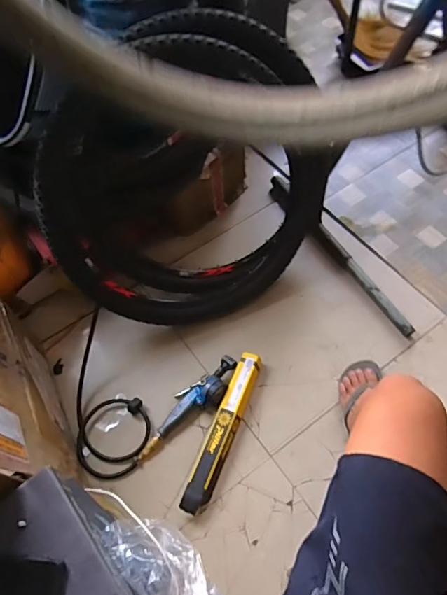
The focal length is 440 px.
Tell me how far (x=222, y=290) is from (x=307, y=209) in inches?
13.02

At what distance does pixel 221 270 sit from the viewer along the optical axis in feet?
3.954

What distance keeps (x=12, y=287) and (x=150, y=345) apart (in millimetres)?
365

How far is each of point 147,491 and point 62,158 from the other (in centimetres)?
74.9

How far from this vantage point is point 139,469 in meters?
1.017

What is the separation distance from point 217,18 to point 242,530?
3.559 ft

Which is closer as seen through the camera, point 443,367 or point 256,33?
point 256,33

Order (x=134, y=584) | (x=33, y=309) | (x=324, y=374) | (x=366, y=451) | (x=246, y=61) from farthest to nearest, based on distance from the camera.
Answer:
(x=33, y=309)
(x=324, y=374)
(x=246, y=61)
(x=134, y=584)
(x=366, y=451)

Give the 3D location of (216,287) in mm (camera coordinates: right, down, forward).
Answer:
(-18, -27, 1183)

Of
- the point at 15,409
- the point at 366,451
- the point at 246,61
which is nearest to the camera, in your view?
the point at 366,451

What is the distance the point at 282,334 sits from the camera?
115.4 cm

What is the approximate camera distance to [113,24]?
1012 millimetres

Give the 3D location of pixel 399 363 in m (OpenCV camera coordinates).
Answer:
(0.441, 0.166, 1.118)

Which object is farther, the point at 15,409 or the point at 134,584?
the point at 15,409

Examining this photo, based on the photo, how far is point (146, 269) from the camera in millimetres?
1143

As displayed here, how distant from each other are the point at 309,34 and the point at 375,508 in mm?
1816

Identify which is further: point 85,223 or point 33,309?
point 33,309

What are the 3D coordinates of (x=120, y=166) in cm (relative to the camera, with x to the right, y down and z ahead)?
(-24.3, -30.7, 104.6)

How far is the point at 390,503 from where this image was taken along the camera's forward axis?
488mm

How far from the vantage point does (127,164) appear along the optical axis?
3.459 feet

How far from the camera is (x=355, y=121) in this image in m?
0.316

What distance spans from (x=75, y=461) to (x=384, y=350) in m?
0.793

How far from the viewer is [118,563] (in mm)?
662
